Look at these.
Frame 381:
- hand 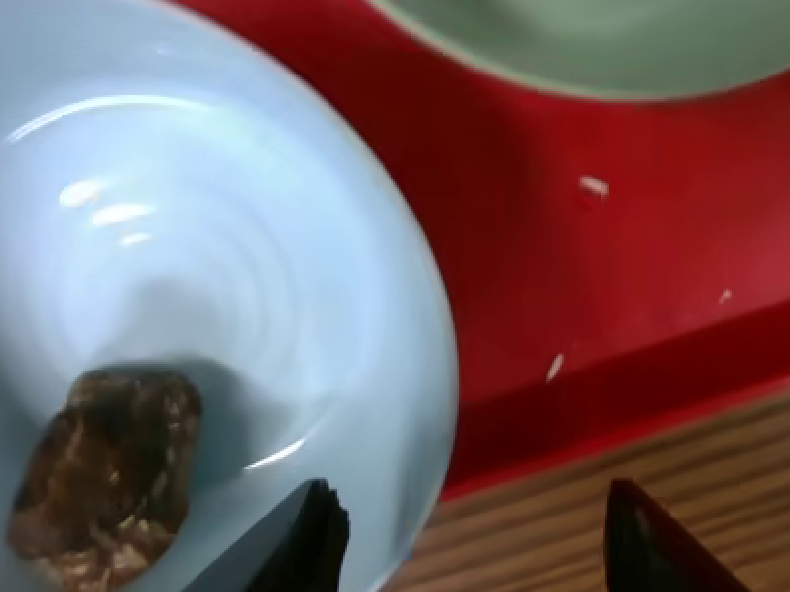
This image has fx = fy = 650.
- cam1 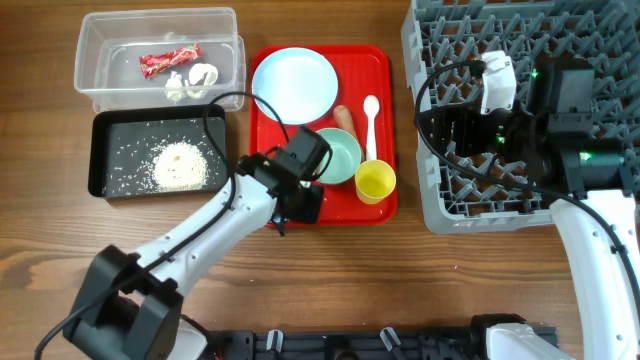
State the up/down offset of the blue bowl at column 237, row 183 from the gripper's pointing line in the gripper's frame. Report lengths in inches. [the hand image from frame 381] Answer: 1.3in up
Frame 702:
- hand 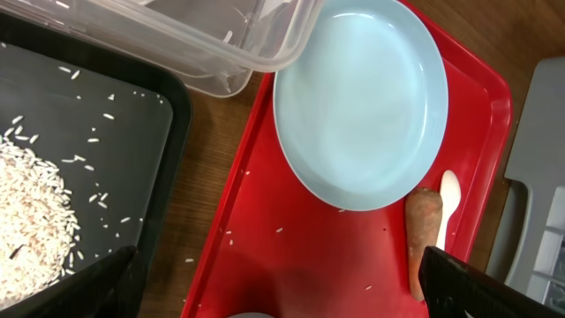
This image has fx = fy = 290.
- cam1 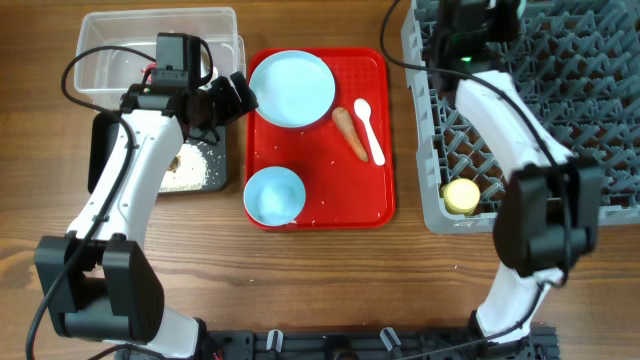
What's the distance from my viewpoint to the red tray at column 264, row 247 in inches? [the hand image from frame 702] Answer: 9.6in
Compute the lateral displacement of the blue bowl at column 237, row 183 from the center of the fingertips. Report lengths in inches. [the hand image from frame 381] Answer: 1.8in left
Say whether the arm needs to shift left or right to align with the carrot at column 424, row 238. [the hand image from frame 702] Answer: right
